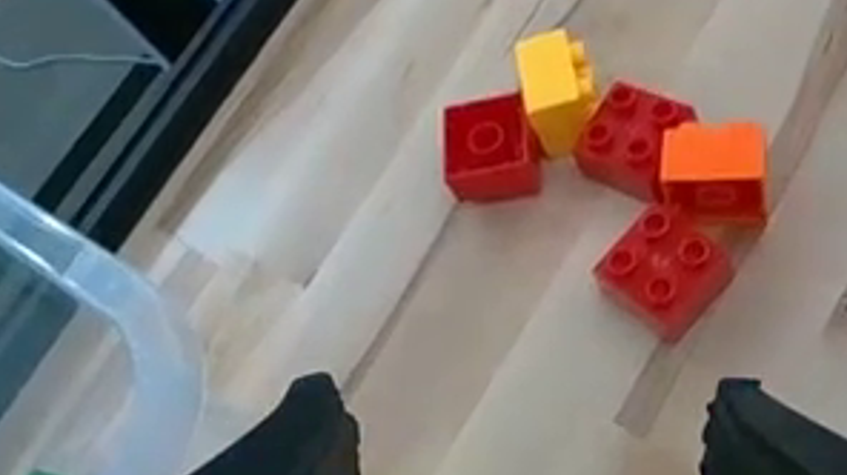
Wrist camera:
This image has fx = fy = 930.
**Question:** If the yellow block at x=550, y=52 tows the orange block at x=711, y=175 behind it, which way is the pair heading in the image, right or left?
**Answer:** left

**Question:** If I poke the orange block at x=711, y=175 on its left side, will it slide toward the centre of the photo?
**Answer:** no

